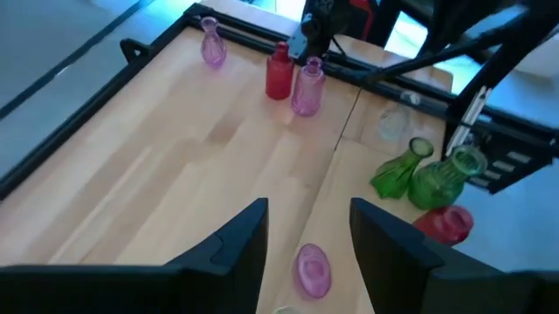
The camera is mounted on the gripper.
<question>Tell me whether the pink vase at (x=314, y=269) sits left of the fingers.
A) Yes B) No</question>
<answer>B</answer>
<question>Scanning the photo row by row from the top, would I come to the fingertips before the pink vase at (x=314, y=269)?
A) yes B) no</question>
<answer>A</answer>
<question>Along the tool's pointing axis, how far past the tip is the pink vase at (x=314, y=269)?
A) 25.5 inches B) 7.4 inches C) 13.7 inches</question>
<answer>B</answer>
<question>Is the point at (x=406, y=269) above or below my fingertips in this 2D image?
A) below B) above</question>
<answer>A</answer>
